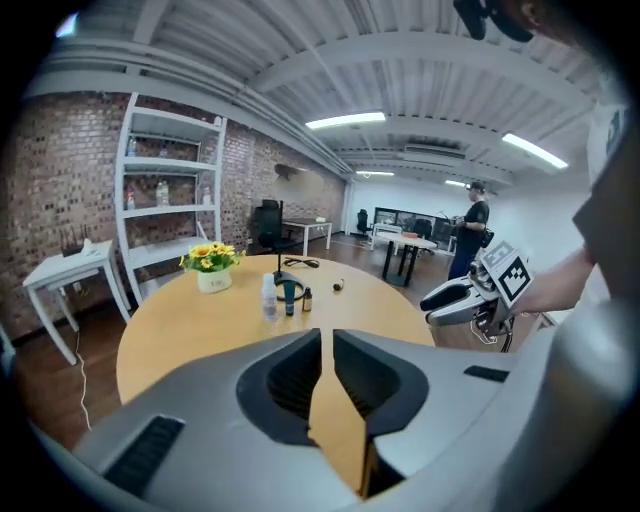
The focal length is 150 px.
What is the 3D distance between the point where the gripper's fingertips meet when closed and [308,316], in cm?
37.0

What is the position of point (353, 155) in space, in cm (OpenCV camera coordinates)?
(90.3, -291.9, 415.0)

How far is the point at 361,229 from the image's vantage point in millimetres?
5937

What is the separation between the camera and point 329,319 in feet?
1.44

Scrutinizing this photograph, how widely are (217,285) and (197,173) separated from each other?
1.96 meters

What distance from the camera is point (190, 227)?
164.1 centimetres

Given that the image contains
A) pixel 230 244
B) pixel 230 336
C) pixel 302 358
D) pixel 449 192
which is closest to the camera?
pixel 302 358

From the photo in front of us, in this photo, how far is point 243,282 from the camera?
578 mm

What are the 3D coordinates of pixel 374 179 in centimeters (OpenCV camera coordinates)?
(196.8, -277.2, 542.1)

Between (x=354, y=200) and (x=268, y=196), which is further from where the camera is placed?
(x=354, y=200)

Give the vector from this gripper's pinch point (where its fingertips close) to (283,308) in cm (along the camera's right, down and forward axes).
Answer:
(-14.0, 13.7, 35.6)

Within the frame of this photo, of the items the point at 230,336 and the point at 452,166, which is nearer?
the point at 230,336

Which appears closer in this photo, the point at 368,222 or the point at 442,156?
the point at 442,156

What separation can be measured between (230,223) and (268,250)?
3.047 feet

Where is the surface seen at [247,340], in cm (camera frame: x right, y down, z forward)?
(-19.1, 22.6, 32.1)

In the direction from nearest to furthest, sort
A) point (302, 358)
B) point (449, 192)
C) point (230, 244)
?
point (302, 358) → point (230, 244) → point (449, 192)

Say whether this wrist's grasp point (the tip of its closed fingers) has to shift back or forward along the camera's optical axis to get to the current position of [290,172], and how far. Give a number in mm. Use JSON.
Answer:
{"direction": "forward", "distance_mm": 299}

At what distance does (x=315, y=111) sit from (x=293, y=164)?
1.25m

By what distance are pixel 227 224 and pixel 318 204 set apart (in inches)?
116.93

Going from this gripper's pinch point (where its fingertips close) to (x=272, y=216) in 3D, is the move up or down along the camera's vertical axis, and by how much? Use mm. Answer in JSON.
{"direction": "up", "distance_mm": 647}

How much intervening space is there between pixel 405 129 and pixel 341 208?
4.27 meters

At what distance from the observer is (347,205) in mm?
6150

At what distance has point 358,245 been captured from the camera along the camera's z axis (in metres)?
4.84

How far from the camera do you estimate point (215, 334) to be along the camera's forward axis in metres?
0.31

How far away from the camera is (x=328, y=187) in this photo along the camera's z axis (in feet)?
16.20

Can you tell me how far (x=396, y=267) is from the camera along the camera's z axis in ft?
10.62

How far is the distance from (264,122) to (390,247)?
321.6cm
